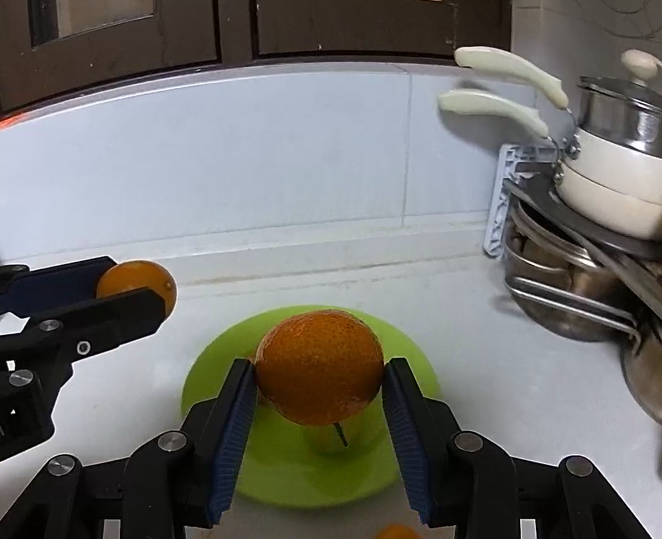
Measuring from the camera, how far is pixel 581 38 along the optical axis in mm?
357

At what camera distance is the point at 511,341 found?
389 millimetres

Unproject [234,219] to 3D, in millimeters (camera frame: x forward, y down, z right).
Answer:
(462, -61, -119)

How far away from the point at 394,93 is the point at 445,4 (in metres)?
0.172

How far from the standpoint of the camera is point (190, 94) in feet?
1.212

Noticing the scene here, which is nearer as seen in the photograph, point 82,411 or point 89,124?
point 82,411

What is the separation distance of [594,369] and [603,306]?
74mm

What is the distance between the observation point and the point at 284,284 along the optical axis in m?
0.482

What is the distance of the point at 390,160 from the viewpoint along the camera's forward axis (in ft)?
1.490

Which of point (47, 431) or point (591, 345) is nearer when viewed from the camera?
point (47, 431)

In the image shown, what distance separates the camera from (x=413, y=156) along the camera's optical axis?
1.492 ft

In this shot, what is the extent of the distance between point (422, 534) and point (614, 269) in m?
0.277

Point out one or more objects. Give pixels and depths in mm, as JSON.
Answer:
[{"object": "white worktop", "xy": [534, 397], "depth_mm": 322}, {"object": "larger dimpled round orange", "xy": [320, 375], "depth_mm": 109}, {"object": "thin dark stem", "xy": [341, 436], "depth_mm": 263}]

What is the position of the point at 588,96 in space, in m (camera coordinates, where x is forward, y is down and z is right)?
(0.312, -0.181, 0.274)

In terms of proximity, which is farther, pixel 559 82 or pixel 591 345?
pixel 591 345

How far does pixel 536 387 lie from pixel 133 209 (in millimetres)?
495

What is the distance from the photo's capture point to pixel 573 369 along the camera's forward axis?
346 millimetres

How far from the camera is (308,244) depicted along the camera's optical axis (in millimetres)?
481
